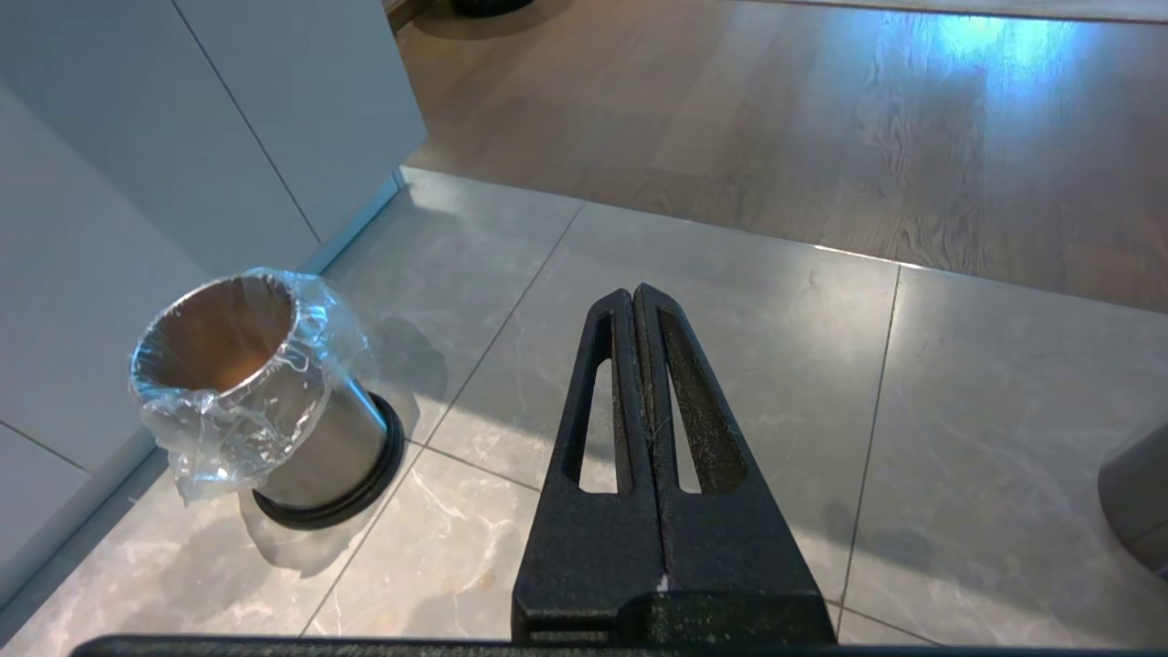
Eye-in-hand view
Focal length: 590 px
Input: Let me know the length of the trash bin at (261, 413).
Output: Around 0.344 m long.
Input: What's the range from the camera to the trash bin at (261, 413)?
Output: About 0.606 m.
